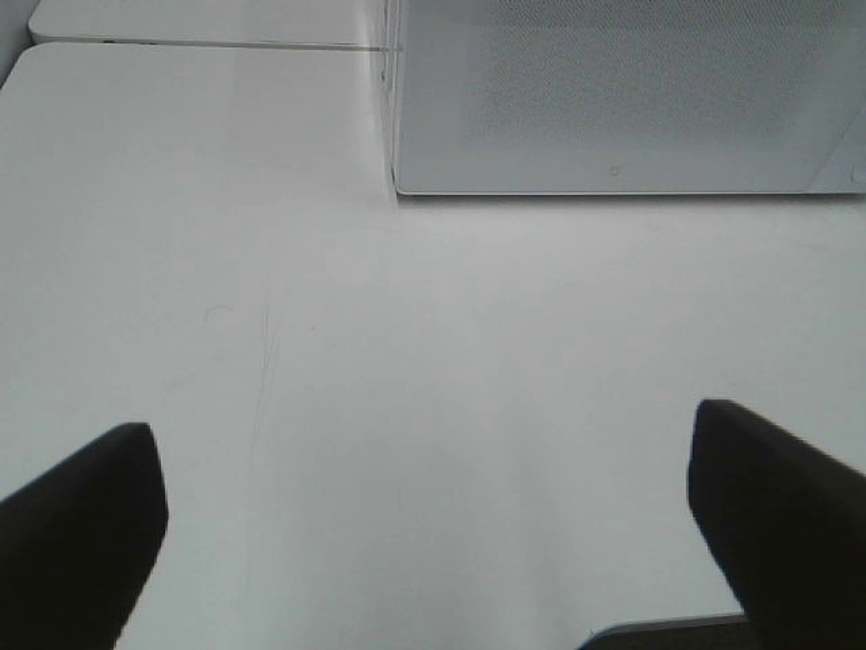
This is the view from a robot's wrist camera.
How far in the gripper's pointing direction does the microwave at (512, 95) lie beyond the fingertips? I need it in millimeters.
That'd be 403 mm.
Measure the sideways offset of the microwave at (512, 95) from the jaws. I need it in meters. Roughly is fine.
0.06 m right, roughly.
